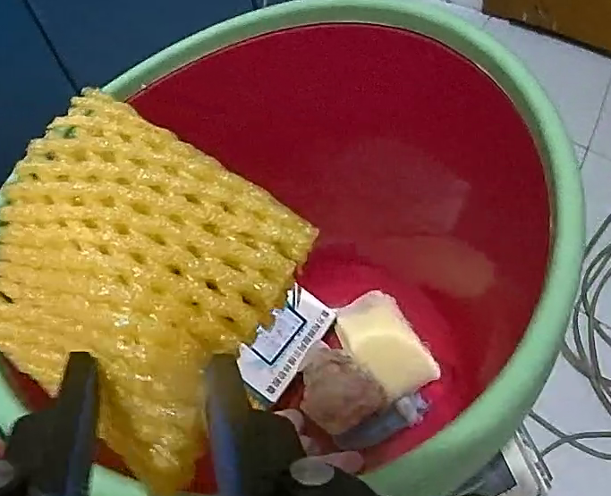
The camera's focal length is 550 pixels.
straight-line distance the spot at x=428, y=369 to the spot at x=487, y=458 (millimeters): 234
extra camera distance the spot at x=379, y=259 compared to the spot at x=387, y=149 (millimeters): 99
distance from camera to the spot at x=90, y=39 (millimeters): 683
